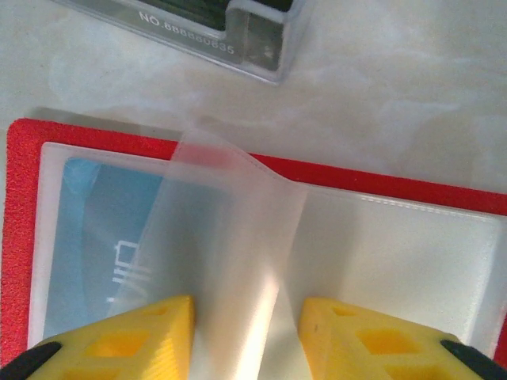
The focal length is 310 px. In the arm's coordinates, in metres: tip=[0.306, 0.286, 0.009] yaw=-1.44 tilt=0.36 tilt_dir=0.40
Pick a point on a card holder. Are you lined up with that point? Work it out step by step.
Card holder: at (16, 238)
Going straight down, the gripper lands at: (255, 311)
Offset right in the picture ≈ -0.077 m
Offset up in the picture ≈ 0.020 m
Picture right, in the arm's axes = (cos(yaw), sin(yaw)) = (cos(-1.44), sin(-1.44)) = (0.130, -0.991)
Picture up, in the arm's axes = (-sin(yaw), cos(yaw)) = (0.991, 0.130)
Move = offset right × picture right + offset up × picture up = -0.077 × (0.130, -0.991) + 0.020 × (0.991, 0.130) = (0.010, 0.079) m
New position = tip + move = (0.306, 0.286) + (0.010, 0.079) = (0.316, 0.365) m
Length of the move = √(0.010² + 0.079²) = 0.080 m
Lined up (within 0.02 m)? 0.080 ≥ 0.02, so no
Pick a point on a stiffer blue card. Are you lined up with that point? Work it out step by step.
Stiffer blue card: at (96, 238)
Going straight down, the gripper lands at: (255, 311)
Offset right in the picture ≈ -0.049 m
Offset up in the picture ≈ 0.022 m
Picture right, in the arm's axes = (cos(yaw), sin(yaw)) = (cos(-1.44), sin(-1.44)) = (0.130, -0.991)
Picture up, in the arm's axes = (-sin(yaw), cos(yaw)) = (0.991, 0.130)
Move = offset right × picture right + offset up × picture up = -0.049 × (0.130, -0.991) + 0.022 × (0.991, 0.130) = (0.015, 0.051) m
New position = tip + move = (0.306, 0.286) + (0.015, 0.051) = (0.321, 0.337) m
Length of the move = √(0.015² + 0.051²) = 0.053 m
Lined up (within 0.02 m)? 0.053 ≥ 0.02, so no
